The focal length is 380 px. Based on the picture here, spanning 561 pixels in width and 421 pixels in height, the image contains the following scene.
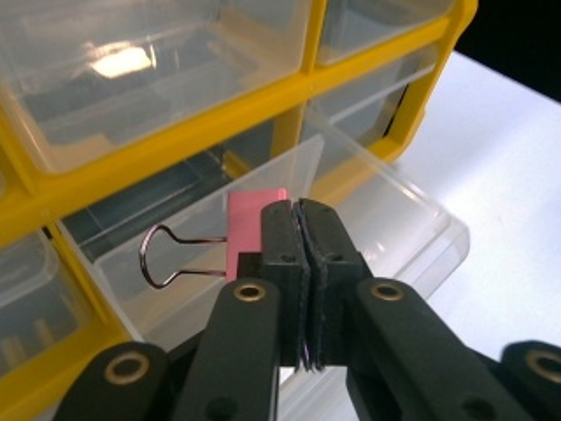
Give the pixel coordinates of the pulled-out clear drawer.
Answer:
[372,206]

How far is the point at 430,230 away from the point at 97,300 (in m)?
0.226

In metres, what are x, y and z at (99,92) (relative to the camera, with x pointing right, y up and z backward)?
(-0.054, 0.035, -0.109)

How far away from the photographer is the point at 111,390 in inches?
2.03

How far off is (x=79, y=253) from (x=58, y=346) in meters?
0.087

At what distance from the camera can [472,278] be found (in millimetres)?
262

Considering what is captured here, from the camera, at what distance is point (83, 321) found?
17.8 centimetres

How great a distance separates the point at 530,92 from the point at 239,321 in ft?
1.567

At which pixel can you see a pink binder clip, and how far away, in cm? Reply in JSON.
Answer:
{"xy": [248, 235], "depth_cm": 10.9}

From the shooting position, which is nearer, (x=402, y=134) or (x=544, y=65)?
(x=402, y=134)

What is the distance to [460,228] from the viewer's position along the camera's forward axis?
0.947 feet

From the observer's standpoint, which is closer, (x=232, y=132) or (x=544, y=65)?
(x=232, y=132)

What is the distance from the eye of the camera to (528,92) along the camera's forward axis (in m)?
0.426

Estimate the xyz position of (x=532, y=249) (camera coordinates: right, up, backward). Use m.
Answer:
(0.180, -0.028, -0.285)

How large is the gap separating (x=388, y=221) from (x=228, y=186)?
0.163 metres

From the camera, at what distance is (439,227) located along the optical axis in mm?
287

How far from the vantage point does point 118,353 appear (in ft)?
0.192

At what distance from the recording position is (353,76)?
7.65 inches
